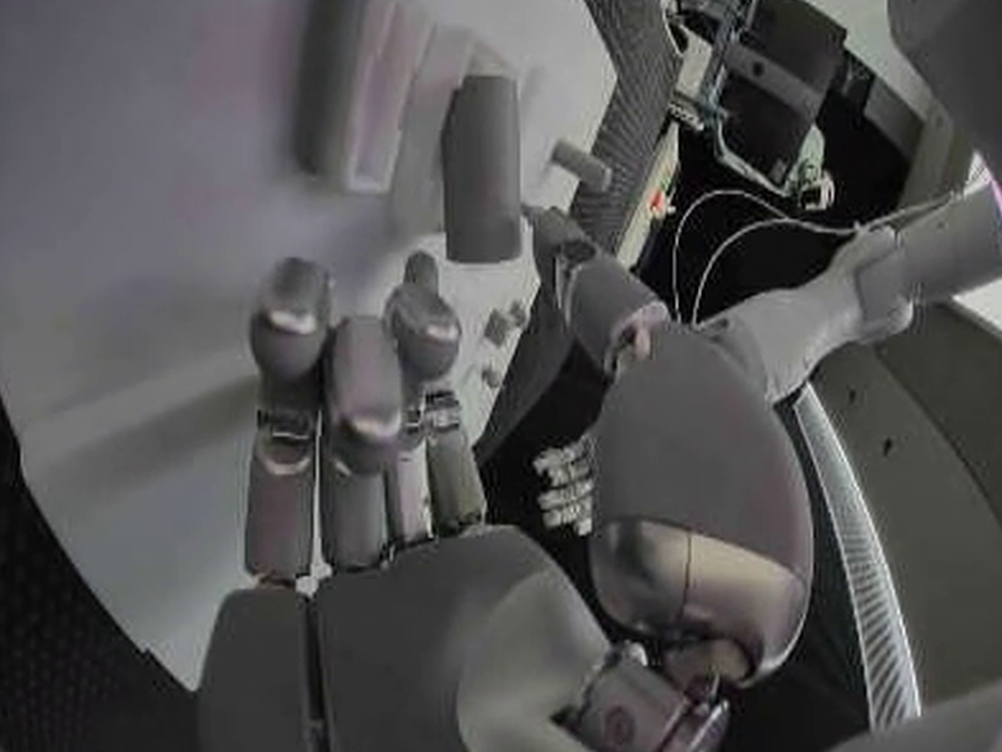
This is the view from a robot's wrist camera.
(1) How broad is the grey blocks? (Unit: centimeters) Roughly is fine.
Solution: 3
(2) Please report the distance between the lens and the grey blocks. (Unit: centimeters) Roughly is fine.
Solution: 12
